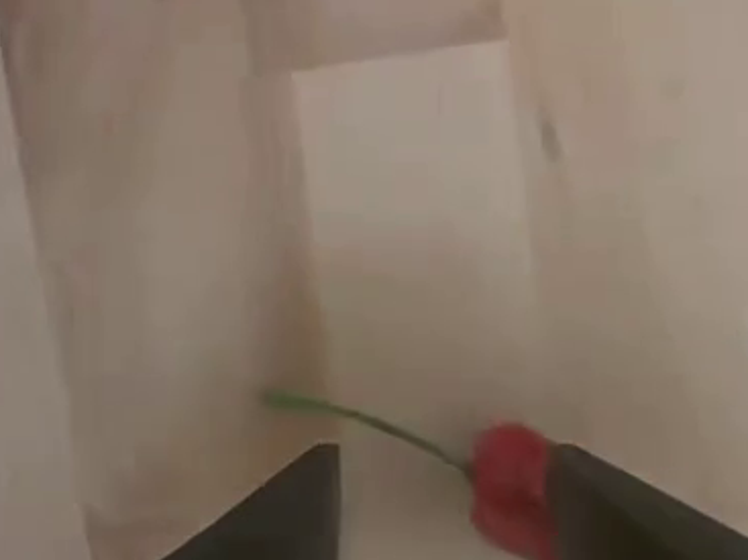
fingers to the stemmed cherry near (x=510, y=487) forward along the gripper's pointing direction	0.8 centimetres
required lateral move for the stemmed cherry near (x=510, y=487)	Right
